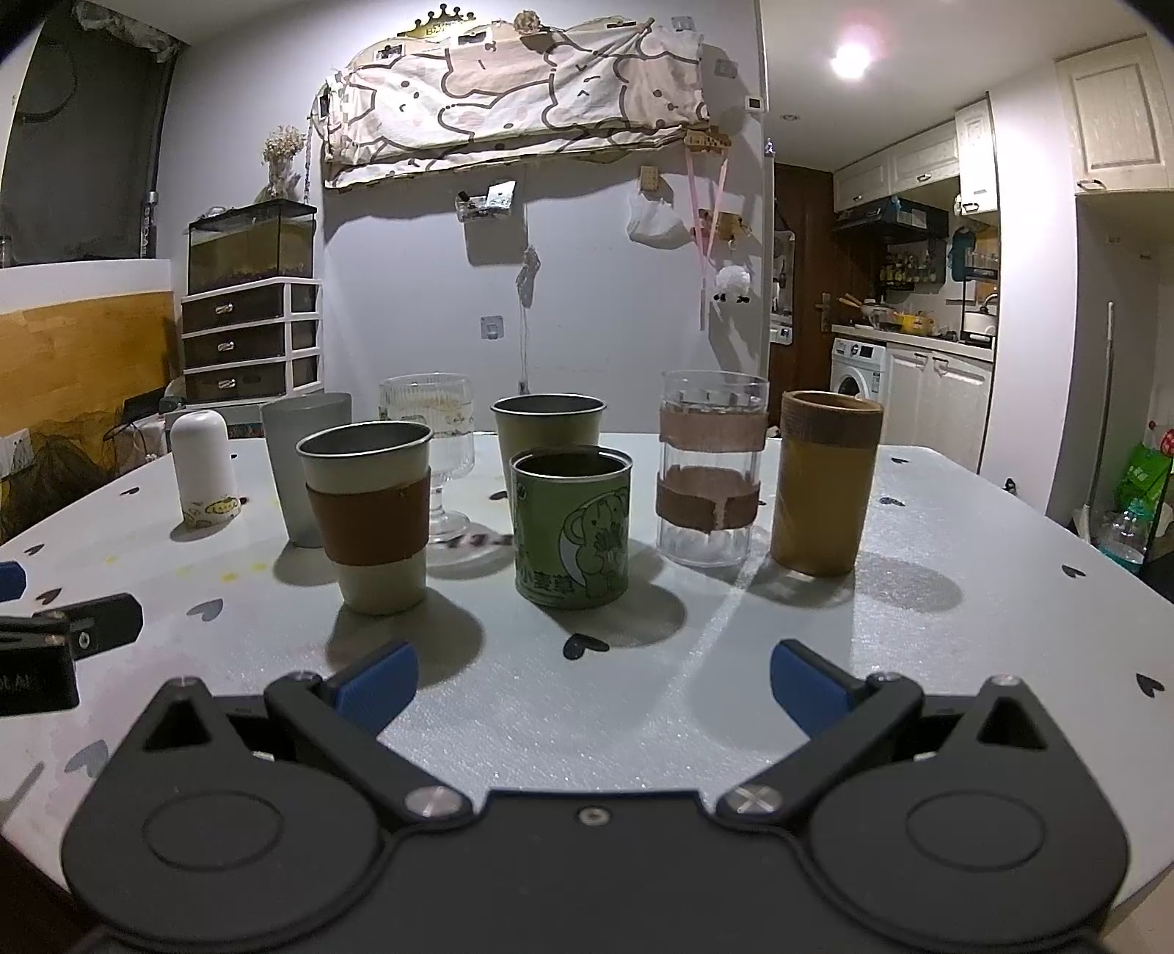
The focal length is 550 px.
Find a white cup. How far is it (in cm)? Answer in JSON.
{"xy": [368, 475], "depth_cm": 26.8}
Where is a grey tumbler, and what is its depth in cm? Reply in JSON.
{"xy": [291, 419], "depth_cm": 34.8}
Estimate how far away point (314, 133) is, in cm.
104.1
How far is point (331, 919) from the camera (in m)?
0.035
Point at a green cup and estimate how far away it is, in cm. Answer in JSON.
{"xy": [572, 492], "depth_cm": 30.0}
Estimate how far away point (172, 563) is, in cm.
34.7
